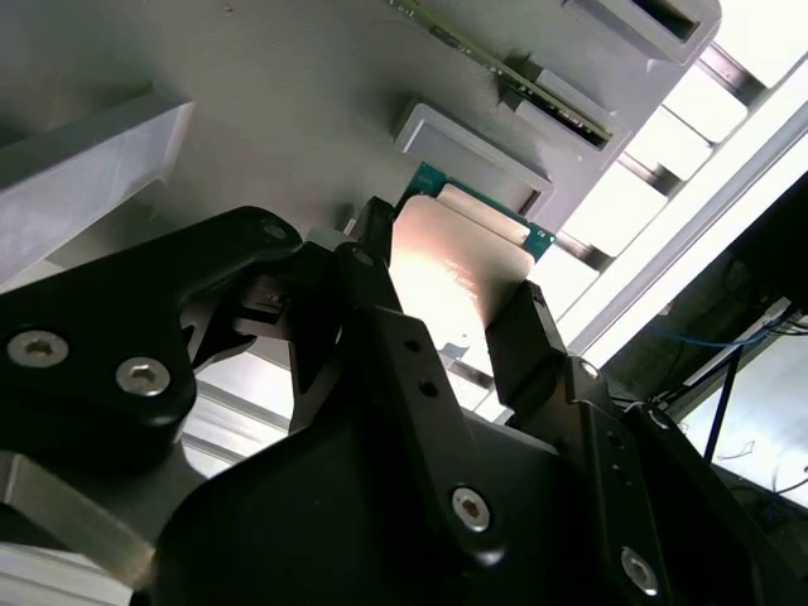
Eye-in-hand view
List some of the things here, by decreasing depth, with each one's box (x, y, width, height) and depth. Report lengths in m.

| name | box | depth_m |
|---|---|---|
| green memory stick | [385, 0, 227, 149] | 0.156 |
| gray metal bracket | [0, 93, 194, 191] | 0.116 |

